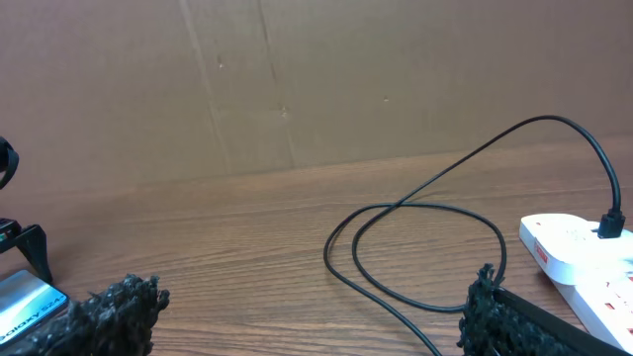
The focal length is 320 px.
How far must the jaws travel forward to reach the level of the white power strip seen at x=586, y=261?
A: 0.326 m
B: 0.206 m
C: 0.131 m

C

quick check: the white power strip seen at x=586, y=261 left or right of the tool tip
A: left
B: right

B

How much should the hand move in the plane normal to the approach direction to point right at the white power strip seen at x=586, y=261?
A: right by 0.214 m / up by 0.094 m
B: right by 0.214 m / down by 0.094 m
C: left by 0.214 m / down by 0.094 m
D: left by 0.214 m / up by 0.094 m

B

